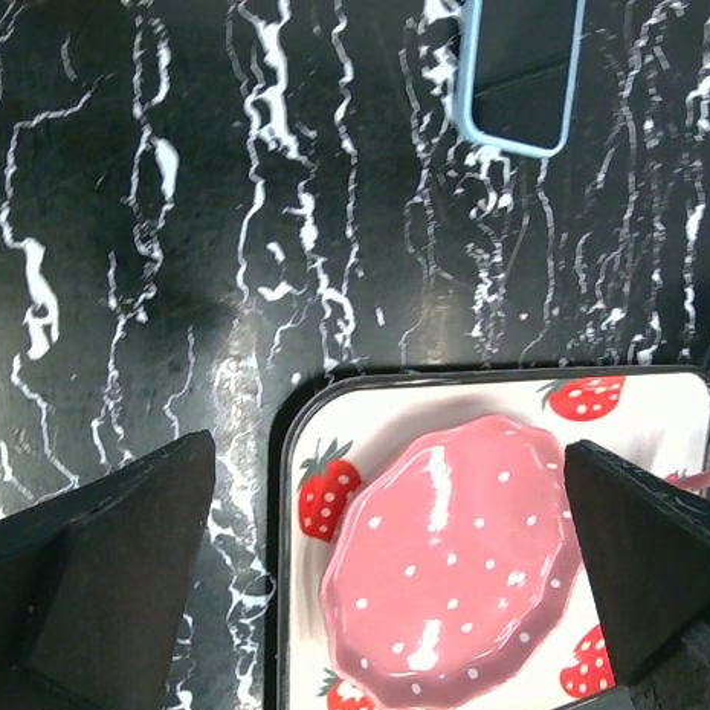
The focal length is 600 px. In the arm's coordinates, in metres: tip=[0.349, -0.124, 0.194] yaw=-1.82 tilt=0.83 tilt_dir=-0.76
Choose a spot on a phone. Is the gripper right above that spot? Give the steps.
Phone: at (518, 52)
Going straight down, the gripper lands at: (230, 357)
Error right in the picture ≈ 0.162 m
Error up in the picture ≈ 0.169 m
Picture right, in the arm's axes = (cos(yaw), sin(yaw)) = (cos(-1.82), sin(-1.82)) = (-0.247, -0.969)
Picture up, in the arm's axes = (-sin(yaw), cos(yaw)) = (0.969, -0.247)
Move = error right × picture right + error up × picture up = 0.162 × (-0.247, -0.969) + 0.169 × (0.969, -0.247) = (0.124, -0.199) m
Goal = tip + move = (0.349, -0.124) + (0.124, -0.199) = (0.473, -0.323) m
Distance to move = √(0.124² + (-0.199)²) = 0.234 m
Lined up (within 0.02 m)? 0.234 ≥ 0.02, so no
